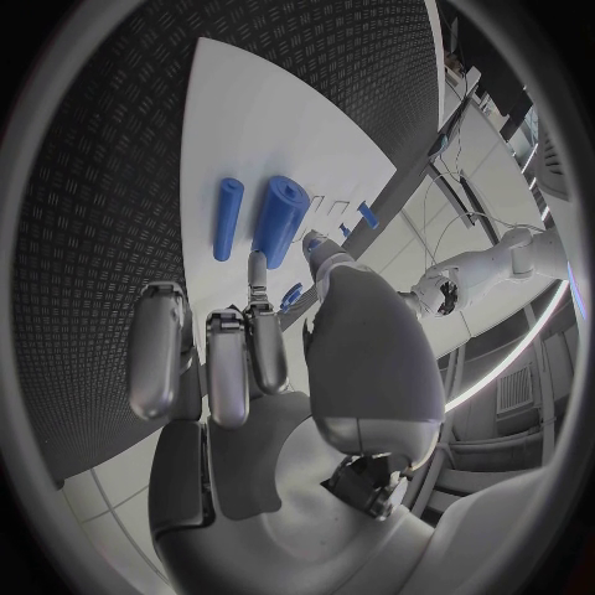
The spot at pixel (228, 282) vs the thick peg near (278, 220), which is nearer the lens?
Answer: The thick peg near (278, 220).
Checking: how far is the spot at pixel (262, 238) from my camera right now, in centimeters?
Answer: The camera is 12.8 centimeters from the spot at pixel (262, 238).
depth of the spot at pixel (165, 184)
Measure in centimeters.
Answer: It's 6.6 centimeters away.
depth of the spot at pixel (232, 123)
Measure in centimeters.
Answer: The depth is 6.6 centimeters.
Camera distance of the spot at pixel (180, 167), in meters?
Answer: The spot at pixel (180, 167) sits about 0.066 meters away.
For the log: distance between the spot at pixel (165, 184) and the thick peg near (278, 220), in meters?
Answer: My estimate is 0.075 meters.
